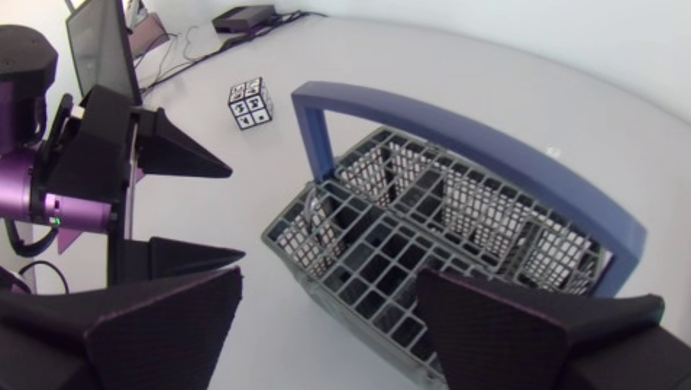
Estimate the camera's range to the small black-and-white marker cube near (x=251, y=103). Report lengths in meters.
0.52 m
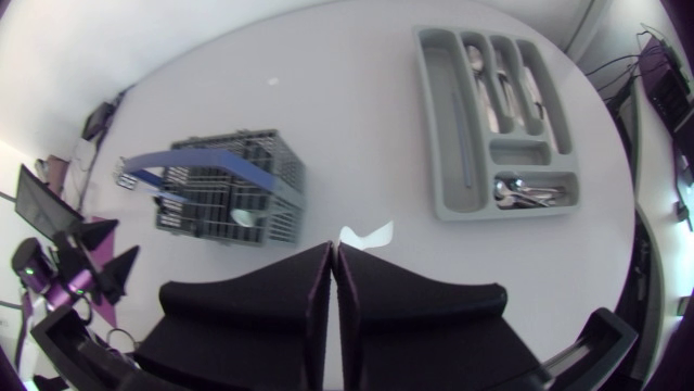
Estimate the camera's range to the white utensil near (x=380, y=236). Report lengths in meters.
0.36 m
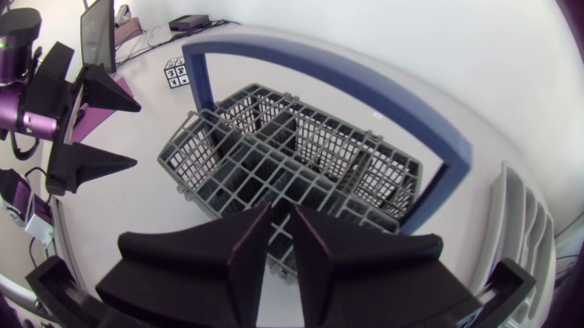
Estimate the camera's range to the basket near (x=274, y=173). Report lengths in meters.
0.16 m
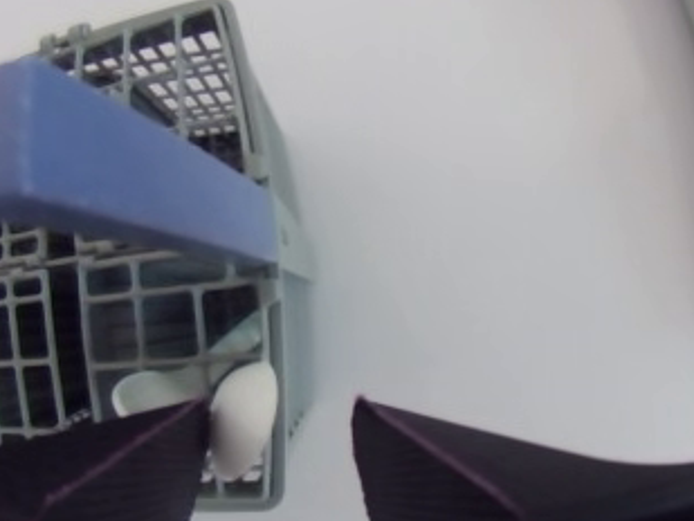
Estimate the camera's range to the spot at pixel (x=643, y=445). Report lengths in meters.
0.23 m
